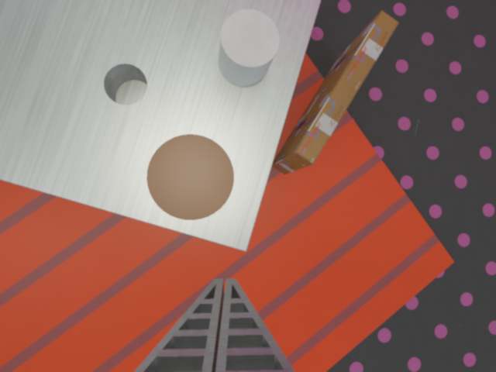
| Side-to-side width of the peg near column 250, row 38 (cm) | 3 |
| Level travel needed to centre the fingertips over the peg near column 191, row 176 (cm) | 5 |
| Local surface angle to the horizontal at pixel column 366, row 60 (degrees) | 0 |
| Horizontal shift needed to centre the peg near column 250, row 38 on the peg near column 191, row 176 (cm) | 8 |
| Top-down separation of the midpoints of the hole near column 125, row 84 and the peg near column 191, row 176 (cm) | 7 |
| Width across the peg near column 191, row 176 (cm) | 5 |
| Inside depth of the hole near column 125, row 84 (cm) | 3 |
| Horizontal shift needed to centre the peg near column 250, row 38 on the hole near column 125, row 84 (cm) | 7 |
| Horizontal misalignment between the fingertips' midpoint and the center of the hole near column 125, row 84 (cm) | 12 |
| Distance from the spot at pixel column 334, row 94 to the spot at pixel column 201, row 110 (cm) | 8 |
